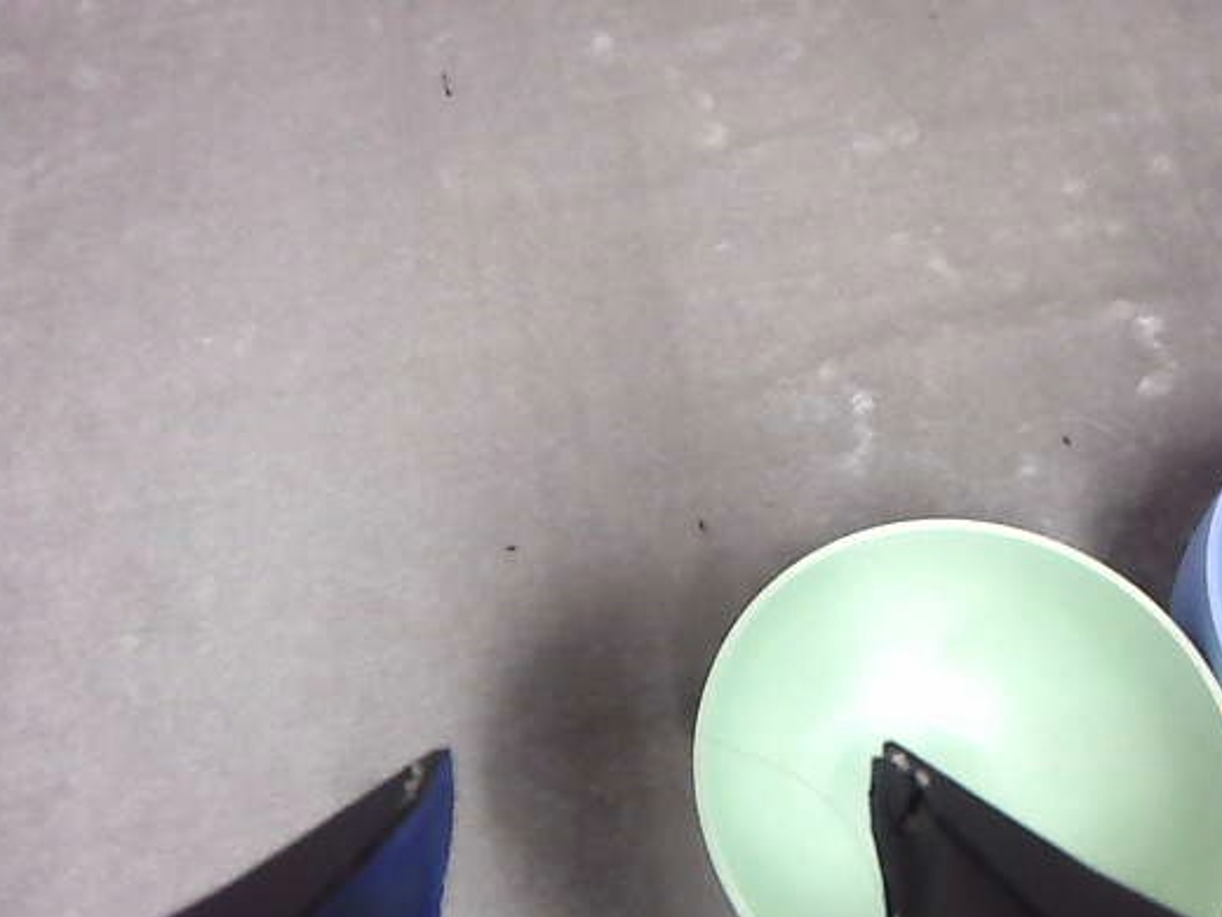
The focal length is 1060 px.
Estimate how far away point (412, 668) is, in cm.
39.4
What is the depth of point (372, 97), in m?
0.52
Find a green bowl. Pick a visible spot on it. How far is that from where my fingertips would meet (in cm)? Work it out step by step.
Where the fingertips would meet: at (663, 780), depth ≈ 13.3 cm
Green bowl: at (967, 727), depth ≈ 36.6 cm
Forward = object depth − fingertip depth = 36.6 − 13.3 = 23.3 cm
Right of the fingertips ≈ 10.4 cm
Down from the fingertips ≈ 2.9 cm
Distance = √(forward² + right² + down²) = √(23.3² + 10.4² + 2.9²) = 25.7 cm
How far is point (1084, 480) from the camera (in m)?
0.41
